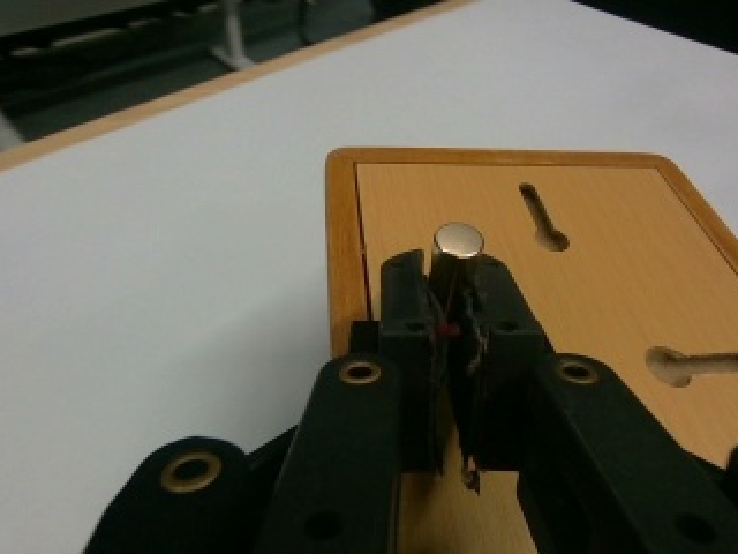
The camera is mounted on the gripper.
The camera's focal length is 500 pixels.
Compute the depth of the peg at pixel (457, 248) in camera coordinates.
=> approximately 0.09 m
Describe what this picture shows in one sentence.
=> A black robotic gripper holds a shiny metal cylinder above a wooden board with keyhole-shaped slots, which rests on a white tabletop.
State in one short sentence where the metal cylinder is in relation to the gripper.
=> The metal cylinder is held between the gripper's two fingers.
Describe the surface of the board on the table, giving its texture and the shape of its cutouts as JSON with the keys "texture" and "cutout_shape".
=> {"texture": "light wood grain", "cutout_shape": "keyhole"}
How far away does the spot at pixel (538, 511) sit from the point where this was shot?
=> approximately 0.07 m
